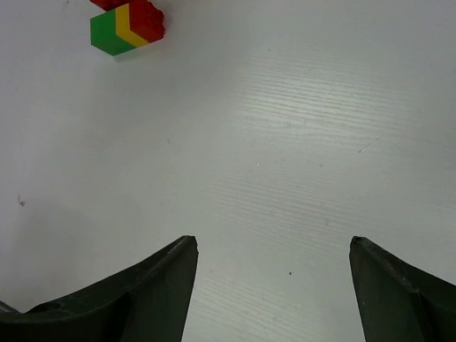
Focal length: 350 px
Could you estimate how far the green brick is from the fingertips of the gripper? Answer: About 0.352 meters.
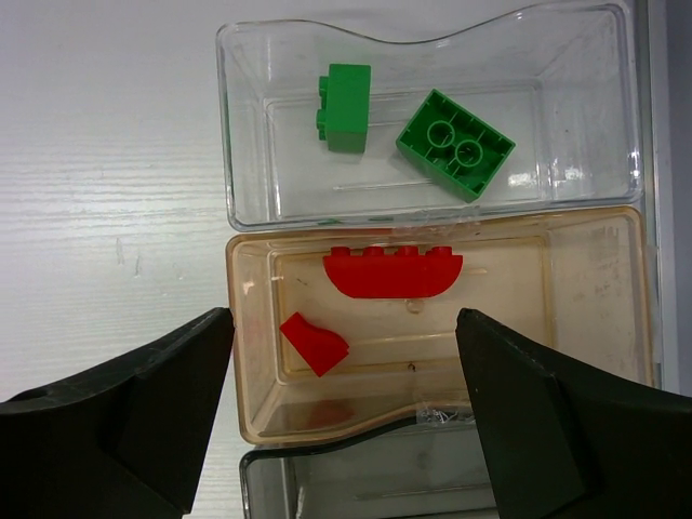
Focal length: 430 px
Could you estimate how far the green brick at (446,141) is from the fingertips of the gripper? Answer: About 0.111 meters.
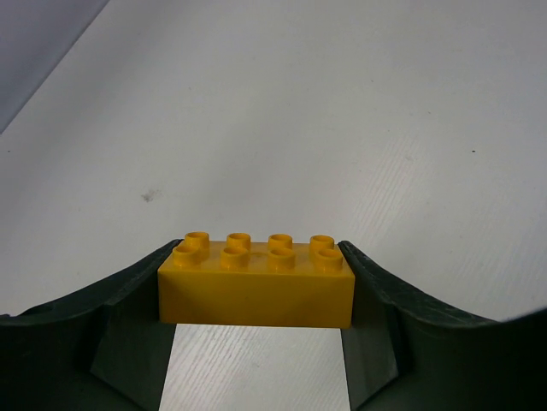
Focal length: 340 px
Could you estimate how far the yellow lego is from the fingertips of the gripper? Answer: About 0.044 meters.
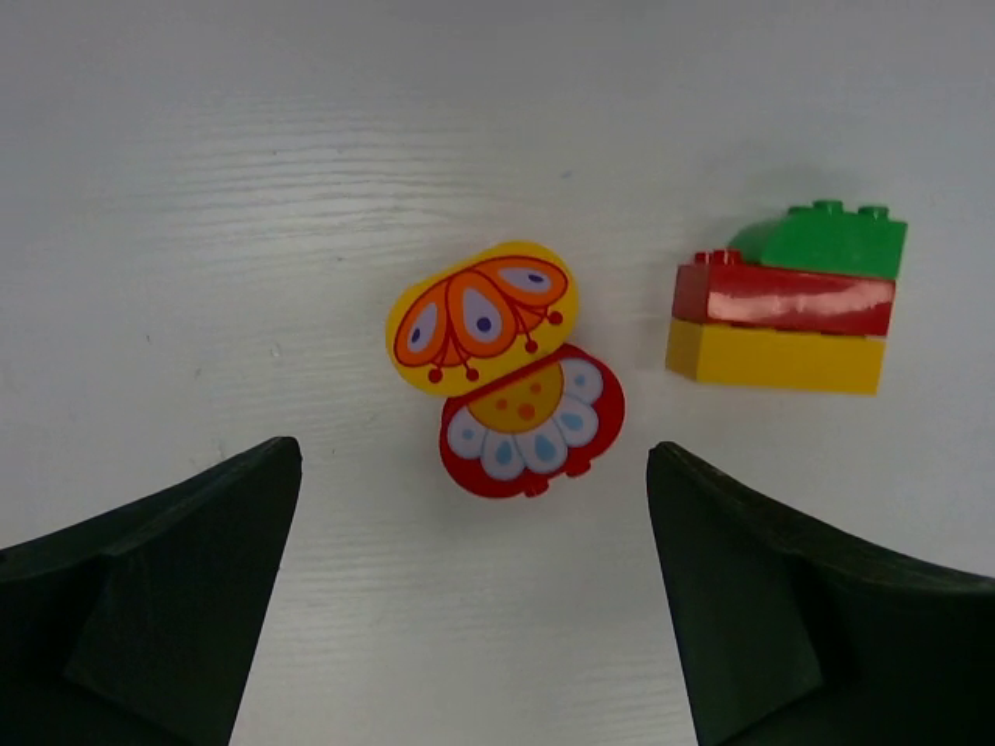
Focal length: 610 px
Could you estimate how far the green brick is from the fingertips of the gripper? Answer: About 0.135 meters.
